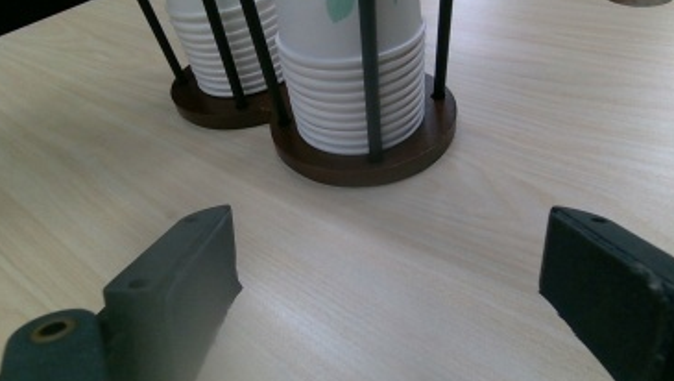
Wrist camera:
Question: pixel <95, 378> further from lens than pixel <477, 211>
Answer: No

Question: how far away is pixel <514, 269> from the camera in this shot
Answer: Roughly 16.0 cm

Question: In this image, is pixel <514, 315> over 20 cm away from the camera?
Answer: No

Question: Which is the far one, pixel <135, 354> or pixel <69, 119>?
Answer: Pixel <69, 119>

Question: distance camera pixel <661, 37>
Answer: Roughly 26.8 cm

